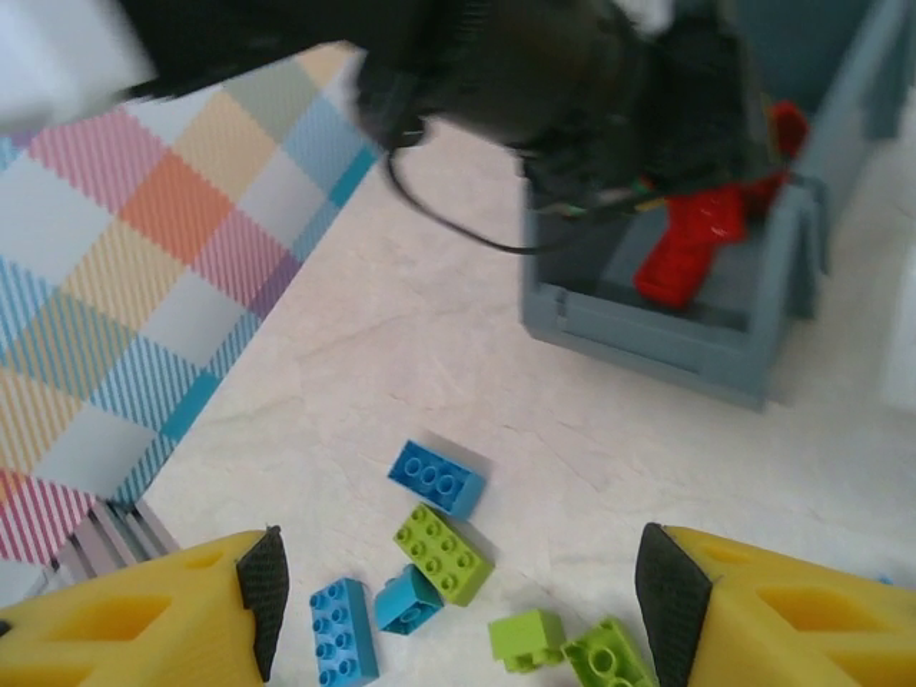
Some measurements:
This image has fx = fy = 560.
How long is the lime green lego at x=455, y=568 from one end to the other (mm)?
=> I'd guess 65 millimeters.
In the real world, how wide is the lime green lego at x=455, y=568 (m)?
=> Looks like 0.032 meters.
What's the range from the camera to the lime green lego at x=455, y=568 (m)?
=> Around 0.344 meters.
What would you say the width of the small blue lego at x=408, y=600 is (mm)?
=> It's about 39 millimeters across.
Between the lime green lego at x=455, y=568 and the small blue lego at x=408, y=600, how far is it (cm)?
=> 3.3 centimeters or so.
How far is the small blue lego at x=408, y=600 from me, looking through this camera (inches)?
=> The depth is 13.2 inches.
